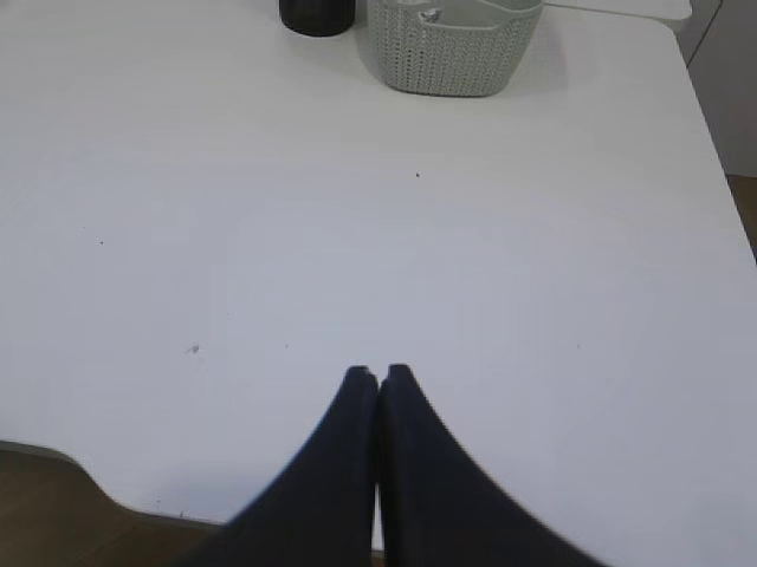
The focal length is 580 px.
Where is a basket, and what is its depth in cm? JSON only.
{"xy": [442, 47], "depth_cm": 49.2}
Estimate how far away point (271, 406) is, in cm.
34.6
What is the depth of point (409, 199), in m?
0.458
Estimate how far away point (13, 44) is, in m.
0.553
